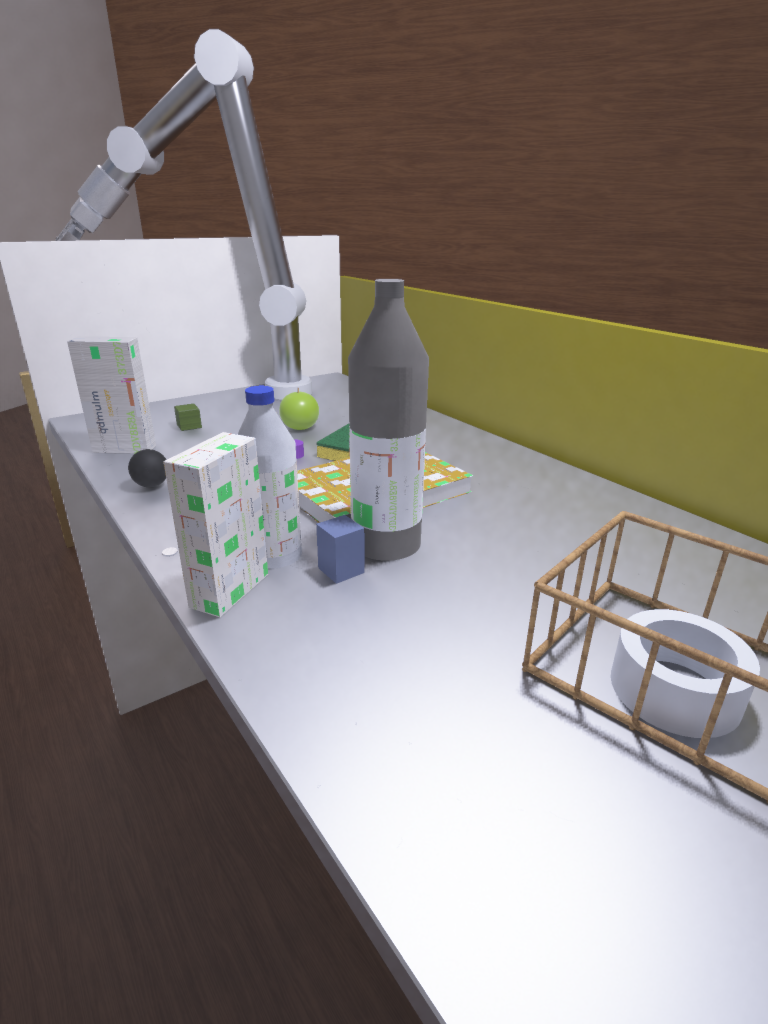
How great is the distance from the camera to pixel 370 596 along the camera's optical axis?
2.130ft

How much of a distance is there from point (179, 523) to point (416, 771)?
31.7cm

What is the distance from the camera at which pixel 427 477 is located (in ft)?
2.85

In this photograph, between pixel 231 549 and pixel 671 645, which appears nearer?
pixel 671 645

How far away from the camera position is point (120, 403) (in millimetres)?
970

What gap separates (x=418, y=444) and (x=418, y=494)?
0.06m

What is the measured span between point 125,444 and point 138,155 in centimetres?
60.7

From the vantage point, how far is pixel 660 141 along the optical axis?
3060 mm

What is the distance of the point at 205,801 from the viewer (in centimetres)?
130.9

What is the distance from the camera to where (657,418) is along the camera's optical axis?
852 millimetres

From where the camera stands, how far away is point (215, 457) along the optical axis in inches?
22.02

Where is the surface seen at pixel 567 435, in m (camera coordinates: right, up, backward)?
(0.306, 0.127, -0.991)

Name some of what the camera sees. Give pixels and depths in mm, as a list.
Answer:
- bottle (275, 477): 647 mm
- block (340, 548): 653 mm

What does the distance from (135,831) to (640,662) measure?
46.66 inches

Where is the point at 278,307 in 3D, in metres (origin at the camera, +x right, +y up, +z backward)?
(-0.214, 0.415, -1.206)

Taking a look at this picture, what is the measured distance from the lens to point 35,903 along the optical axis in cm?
111.6

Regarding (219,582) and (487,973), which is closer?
(487,973)
